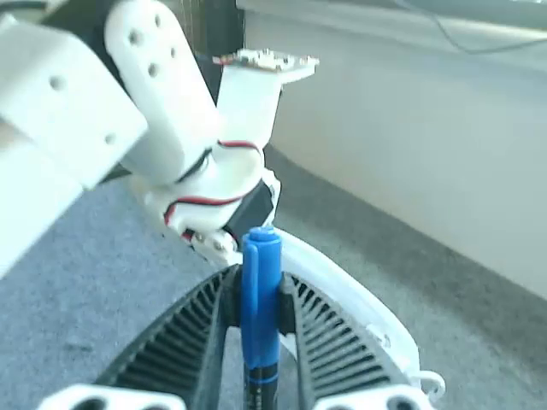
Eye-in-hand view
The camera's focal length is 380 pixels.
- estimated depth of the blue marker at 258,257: 11.8 cm
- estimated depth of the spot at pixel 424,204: 53.5 cm
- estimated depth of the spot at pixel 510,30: 37.8 cm
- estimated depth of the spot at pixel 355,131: 58.5 cm
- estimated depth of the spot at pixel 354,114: 57.7 cm
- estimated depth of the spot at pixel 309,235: 53.5 cm
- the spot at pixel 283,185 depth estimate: 64.2 cm
